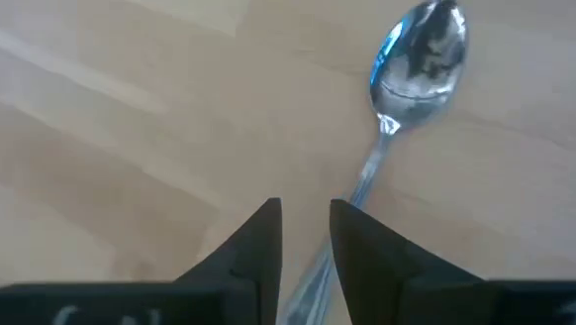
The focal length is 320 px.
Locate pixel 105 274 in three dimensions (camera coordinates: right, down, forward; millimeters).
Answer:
(-110, 68, 190)

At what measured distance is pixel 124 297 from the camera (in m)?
0.034

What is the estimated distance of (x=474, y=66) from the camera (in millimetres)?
161

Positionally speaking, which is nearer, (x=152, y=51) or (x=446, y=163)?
(x=446, y=163)

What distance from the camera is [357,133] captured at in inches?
6.65

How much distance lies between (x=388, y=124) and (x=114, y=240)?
17.2 cm

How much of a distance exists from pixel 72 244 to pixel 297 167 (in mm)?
149

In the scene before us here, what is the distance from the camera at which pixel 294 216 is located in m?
0.172

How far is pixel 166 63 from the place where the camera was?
0.632ft

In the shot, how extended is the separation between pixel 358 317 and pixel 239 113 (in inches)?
5.08

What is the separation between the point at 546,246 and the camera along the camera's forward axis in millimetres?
149

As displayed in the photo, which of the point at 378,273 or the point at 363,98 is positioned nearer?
the point at 378,273

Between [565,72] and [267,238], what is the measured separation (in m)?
0.169

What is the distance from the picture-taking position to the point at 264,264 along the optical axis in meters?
0.064

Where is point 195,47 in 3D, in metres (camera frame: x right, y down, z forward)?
(-0.056, -0.070, 0.190)

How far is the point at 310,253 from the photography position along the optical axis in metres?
0.169

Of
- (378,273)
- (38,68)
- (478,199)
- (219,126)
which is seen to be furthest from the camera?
(38,68)

